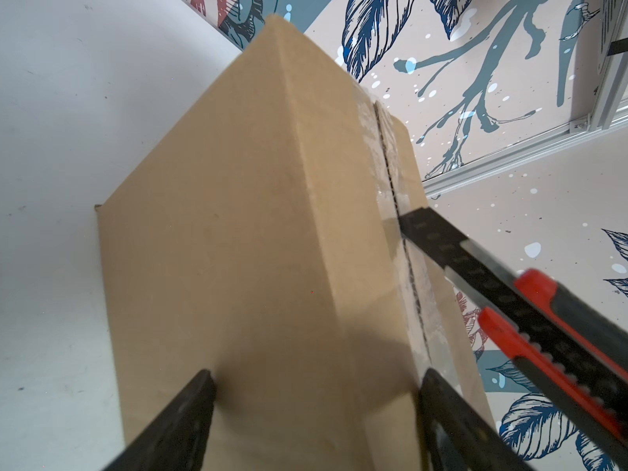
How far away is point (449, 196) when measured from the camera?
76.2 cm

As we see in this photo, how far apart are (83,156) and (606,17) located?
2.203 ft

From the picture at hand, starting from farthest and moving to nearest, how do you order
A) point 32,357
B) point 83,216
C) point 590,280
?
point 590,280
point 83,216
point 32,357

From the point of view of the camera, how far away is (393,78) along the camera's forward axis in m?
0.452

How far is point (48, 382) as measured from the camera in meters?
0.135

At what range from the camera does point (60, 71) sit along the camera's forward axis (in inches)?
6.73

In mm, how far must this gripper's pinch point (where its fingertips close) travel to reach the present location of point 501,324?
74

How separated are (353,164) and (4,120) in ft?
0.641

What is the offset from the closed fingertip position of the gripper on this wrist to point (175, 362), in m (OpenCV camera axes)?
(-0.057, 0.001, 0.017)

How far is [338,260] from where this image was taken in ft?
0.239

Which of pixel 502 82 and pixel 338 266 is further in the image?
pixel 502 82

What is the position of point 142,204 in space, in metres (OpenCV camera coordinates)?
(-0.084, -0.014, 0.129)

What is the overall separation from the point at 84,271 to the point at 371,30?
0.426 metres

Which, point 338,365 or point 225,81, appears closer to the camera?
point 338,365

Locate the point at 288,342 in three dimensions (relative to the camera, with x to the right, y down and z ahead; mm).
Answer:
(-7, 28, 74)

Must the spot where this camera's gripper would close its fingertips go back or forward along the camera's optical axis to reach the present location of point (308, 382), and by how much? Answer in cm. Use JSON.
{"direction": "back", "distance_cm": 2.4}

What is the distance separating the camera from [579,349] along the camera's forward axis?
3.50 inches

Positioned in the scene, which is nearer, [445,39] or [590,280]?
[445,39]

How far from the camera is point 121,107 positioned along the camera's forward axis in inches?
7.70

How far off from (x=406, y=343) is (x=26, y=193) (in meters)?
0.205

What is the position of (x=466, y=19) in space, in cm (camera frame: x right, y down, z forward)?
(22.2, -29.3, 37.5)

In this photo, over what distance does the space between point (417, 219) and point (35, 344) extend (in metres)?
0.196

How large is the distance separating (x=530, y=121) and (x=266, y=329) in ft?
2.484

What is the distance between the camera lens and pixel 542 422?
1.862 ft

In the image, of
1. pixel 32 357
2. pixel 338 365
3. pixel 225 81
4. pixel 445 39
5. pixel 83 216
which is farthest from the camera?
pixel 445 39

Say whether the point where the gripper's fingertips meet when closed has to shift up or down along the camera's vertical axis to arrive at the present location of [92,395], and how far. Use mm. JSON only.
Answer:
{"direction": "down", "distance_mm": 33}

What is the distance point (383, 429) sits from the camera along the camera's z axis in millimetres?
69
